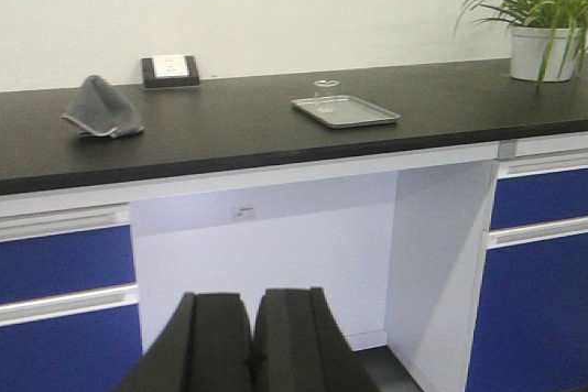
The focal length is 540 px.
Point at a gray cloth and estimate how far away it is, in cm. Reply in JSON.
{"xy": [99, 110], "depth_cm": 98.0}
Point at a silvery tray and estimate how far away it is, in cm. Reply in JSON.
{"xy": [341, 110], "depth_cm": 111.4}
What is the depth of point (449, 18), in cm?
168.9
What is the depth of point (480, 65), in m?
1.658
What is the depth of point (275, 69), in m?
1.601
